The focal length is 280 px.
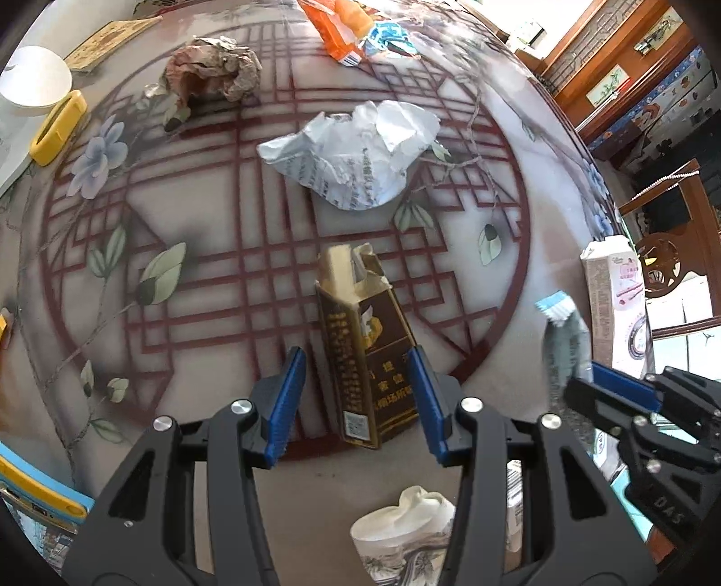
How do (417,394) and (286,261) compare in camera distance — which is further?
(286,261)

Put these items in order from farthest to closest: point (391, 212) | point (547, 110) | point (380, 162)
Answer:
point (547, 110) → point (391, 212) → point (380, 162)

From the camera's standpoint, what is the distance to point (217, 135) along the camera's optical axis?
0.514ft

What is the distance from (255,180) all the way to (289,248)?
0.052 metres

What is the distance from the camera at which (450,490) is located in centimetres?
12.9

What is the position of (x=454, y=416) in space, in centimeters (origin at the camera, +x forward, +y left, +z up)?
(7.4, -2.9, -4.1)

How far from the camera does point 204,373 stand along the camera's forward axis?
0.397ft

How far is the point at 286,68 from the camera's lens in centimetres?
18.8

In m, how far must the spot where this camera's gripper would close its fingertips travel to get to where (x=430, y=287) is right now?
0.060

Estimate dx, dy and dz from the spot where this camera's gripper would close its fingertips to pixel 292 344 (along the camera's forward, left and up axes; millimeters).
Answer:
(5, 33, 4)

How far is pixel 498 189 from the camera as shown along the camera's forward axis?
0.643ft

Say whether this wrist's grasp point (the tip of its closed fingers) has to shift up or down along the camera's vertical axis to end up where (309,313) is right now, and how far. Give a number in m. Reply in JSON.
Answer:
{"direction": "up", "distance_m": 0.019}

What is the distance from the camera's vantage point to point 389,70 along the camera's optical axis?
0.214 metres

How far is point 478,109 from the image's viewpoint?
0.226m

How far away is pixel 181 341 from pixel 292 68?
9.30 inches

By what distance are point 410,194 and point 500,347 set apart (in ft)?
0.381

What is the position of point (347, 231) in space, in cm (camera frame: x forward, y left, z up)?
(15.7, 0.7, 3.0)

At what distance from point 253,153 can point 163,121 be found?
0.315 feet

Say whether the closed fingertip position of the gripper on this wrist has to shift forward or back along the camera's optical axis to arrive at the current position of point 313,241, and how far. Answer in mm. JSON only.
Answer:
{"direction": "forward", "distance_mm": 21}

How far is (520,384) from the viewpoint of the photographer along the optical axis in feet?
0.513

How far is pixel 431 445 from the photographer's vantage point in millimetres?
73

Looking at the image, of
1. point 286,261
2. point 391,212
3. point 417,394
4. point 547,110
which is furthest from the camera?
point 547,110

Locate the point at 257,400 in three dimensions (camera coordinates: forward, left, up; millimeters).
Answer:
(83, 34, -40)

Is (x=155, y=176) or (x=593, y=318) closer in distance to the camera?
(x=155, y=176)

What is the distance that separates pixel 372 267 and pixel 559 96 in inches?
106.55
